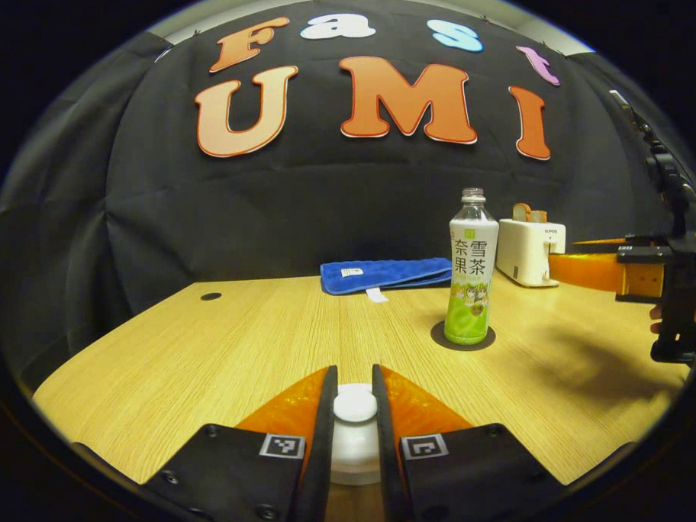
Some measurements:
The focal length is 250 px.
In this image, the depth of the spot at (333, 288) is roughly 59.7 centimetres.
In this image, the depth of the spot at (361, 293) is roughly 58.4 centimetres.
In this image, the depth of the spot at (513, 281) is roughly 54.4 centimetres.
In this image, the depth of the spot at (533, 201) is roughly 59.4 centimetres.
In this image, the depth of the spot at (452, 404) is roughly 18.8 centimetres.
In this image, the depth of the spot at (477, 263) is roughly 27.0 centimetres.
